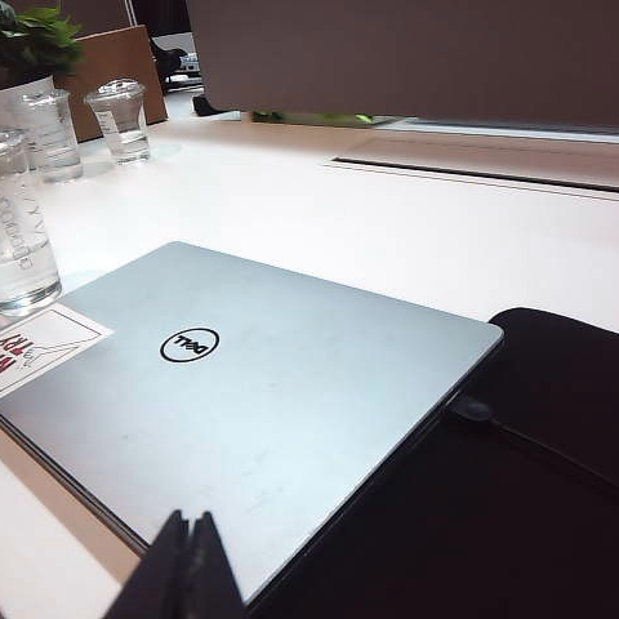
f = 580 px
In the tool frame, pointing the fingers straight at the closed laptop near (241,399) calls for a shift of 1 millimetre right and 135 millimetres down.
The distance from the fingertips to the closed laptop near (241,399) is 235 millimetres.
